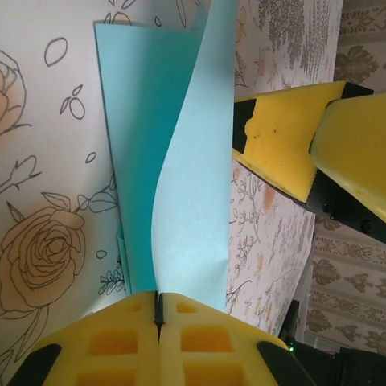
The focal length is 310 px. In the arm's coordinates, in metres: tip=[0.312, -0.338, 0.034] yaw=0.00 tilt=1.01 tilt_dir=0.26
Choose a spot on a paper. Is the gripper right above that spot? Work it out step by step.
Paper: pixel (174, 160)
Going straight down, the gripper lands at: (113, 291)
Offset right in the picture ≈ 0.015 m
Offset up in the picture ≈ 0.042 m
Picture right, in the arm's axes = (cos(yaw), sin(yaw)) = (cos(0.00), sin(0.00)) = (1.000, 0.000)
Picture up, in the arm's axes = (-sin(yaw), cos(yaw)) = (0.000, 1.000)
Move = offset right × picture right + offset up × picture up = 0.015 × (1.000, 0.000) + 0.042 × (0.000, 1.000) = (0.015, 0.042) m
New position = tip + move = (0.312, -0.338) + (0.015, 0.042) = (0.327, -0.296) m
Distance to move = √(0.015² + 0.042²) = 0.045 m
Lined up (within 0.02 m)? 0.045 ≥ 0.02, so no
